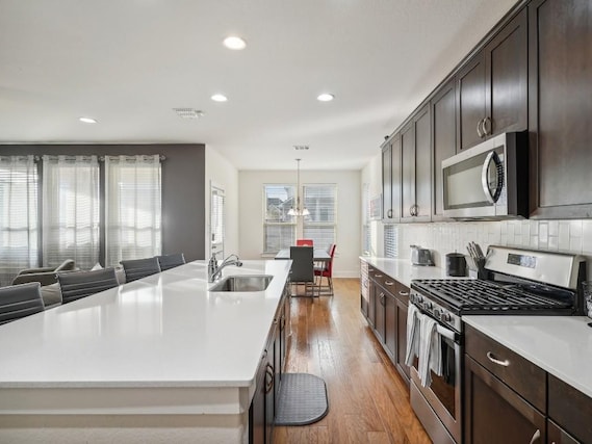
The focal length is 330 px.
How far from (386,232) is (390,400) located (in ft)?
11.8

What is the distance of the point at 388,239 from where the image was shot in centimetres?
556

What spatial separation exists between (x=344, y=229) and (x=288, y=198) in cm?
153

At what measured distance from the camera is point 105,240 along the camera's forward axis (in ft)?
16.9

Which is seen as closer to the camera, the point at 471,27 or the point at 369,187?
the point at 471,27

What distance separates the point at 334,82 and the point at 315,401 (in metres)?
2.57

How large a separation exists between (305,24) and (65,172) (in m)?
4.73

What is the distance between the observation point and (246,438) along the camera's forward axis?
1.06 m

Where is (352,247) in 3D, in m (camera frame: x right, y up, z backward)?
(1.35, -0.62, -7.89)

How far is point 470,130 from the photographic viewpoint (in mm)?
2020

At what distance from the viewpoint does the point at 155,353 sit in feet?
3.78

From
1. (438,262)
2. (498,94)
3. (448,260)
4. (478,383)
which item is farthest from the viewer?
(438,262)

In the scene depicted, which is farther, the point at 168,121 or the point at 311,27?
the point at 168,121

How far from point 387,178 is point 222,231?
137 inches

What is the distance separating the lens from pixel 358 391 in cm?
258

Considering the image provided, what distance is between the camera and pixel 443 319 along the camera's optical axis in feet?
5.51

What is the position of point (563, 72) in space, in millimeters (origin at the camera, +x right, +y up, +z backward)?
(1044, 585, -1255)

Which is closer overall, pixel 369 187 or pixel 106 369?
pixel 106 369

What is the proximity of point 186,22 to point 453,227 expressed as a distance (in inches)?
105

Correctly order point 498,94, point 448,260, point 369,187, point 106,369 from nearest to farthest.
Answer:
point 106,369 < point 498,94 < point 448,260 < point 369,187

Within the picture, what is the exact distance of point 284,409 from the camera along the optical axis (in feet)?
7.67

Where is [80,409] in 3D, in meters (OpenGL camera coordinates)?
(-0.63, -0.55, -1.01)

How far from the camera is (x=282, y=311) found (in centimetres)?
229
